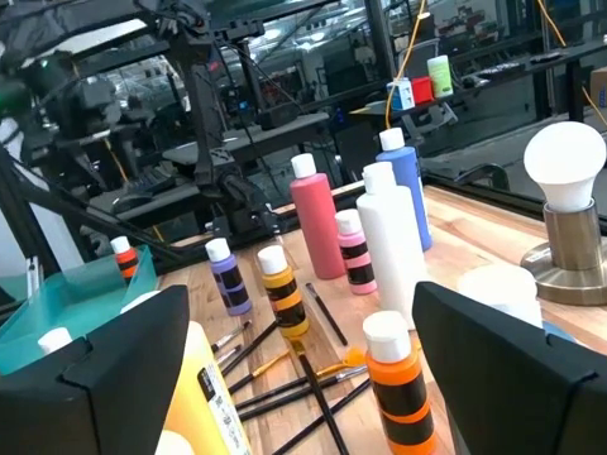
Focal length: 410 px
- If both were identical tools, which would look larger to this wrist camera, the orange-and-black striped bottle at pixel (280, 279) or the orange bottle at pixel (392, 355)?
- the orange bottle
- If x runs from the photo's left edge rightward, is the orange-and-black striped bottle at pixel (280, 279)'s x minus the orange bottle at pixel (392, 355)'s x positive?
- no
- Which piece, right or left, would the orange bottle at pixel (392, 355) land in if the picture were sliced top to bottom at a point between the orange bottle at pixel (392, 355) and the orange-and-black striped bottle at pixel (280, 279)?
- right
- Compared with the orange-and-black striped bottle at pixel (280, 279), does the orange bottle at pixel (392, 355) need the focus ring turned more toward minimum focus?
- yes
